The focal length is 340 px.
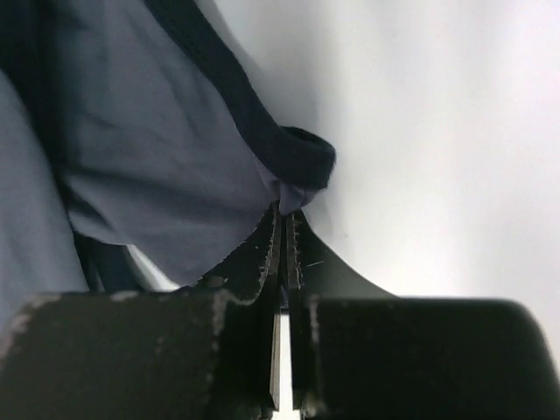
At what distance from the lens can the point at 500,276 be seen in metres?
0.17

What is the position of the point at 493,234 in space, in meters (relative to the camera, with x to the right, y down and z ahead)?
(0.099, 0.011, 0.160)

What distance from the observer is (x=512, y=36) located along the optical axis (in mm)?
129

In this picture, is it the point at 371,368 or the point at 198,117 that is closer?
the point at 371,368

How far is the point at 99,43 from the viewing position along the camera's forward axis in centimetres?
13.9

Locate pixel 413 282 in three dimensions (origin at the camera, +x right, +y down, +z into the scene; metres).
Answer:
(0.066, 0.036, 0.174)

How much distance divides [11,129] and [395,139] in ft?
0.56

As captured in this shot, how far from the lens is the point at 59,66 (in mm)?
145

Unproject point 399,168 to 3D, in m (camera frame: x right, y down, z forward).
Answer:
(0.052, -0.020, 0.154)

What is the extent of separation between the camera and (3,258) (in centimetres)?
17.8

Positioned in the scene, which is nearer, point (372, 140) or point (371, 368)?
point (371, 368)

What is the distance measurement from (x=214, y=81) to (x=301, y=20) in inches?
1.70

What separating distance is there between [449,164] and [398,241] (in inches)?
1.68

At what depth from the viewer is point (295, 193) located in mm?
143

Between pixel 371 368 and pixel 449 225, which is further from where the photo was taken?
pixel 449 225

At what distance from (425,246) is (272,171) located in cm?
8.4

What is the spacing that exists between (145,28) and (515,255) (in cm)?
19.3

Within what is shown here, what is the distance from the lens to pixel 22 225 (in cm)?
17.0

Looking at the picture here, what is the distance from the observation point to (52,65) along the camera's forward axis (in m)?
0.14

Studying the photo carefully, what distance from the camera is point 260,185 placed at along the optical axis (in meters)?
0.15
